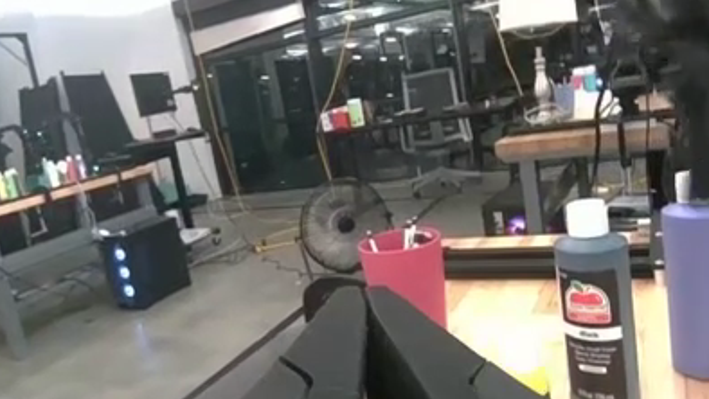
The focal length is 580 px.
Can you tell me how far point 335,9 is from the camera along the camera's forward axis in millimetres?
4991

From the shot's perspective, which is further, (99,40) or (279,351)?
(99,40)

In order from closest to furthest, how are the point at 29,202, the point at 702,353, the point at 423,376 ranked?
the point at 423,376
the point at 702,353
the point at 29,202

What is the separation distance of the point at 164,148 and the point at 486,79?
2.477m

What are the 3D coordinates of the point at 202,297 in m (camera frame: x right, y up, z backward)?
(-0.949, -0.609, -3.569)

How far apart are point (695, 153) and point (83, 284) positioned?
160.99 inches

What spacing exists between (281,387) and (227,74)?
5.609 metres

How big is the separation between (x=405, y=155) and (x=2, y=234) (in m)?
2.837

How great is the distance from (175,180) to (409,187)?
1.875 metres

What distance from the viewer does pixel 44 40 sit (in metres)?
4.494

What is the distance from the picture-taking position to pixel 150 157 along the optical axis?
3569 mm

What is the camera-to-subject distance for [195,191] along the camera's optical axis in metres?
5.234

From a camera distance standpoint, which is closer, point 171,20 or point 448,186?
point 448,186

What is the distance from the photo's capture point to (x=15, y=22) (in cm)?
439.4

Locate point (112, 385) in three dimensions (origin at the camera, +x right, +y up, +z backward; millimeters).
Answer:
(-1097, -843, -2559)

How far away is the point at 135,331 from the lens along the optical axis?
316.5 centimetres

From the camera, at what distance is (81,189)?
125.82 inches

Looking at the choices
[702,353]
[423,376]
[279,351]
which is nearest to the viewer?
[423,376]

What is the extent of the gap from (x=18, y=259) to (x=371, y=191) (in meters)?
2.021

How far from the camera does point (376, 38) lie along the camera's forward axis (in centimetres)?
492.5

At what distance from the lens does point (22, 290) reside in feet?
10.692

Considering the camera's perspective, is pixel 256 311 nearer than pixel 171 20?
Yes

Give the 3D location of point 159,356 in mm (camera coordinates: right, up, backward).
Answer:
(-959, -771, -2790)
